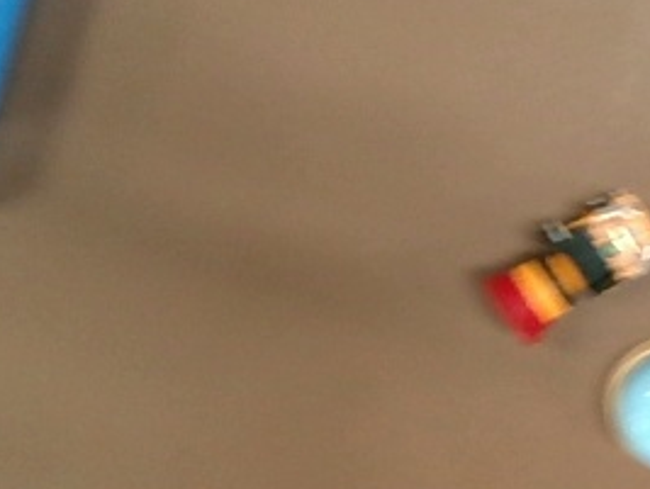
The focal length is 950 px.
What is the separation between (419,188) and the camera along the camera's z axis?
440 mm

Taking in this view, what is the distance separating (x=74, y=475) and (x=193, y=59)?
220mm

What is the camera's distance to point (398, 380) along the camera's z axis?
461 millimetres

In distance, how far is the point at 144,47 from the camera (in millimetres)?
450

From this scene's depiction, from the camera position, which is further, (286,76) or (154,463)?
(154,463)

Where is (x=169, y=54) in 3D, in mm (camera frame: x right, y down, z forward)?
(-67, -85, 449)

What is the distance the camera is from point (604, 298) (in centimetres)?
43.4

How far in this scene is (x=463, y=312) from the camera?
1.470 feet

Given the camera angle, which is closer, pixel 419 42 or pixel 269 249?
pixel 419 42

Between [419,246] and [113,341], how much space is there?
0.158 meters

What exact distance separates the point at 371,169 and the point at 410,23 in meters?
0.068

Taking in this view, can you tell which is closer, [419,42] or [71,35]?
[419,42]

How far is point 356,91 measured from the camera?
1.430 feet

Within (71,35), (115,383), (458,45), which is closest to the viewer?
(458,45)

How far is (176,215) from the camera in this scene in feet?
1.522

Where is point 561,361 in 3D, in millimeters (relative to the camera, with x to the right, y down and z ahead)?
(114, 57, 444)

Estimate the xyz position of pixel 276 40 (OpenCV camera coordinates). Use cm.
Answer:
(-2.0, -9.1, 43.8)

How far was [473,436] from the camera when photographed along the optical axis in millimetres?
460

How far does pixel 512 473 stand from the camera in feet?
1.511

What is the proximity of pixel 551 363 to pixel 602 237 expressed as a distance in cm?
7.6

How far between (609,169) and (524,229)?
0.159ft

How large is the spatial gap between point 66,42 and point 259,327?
0.155 metres

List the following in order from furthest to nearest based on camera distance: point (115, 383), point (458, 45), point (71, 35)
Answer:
point (115, 383) > point (71, 35) > point (458, 45)
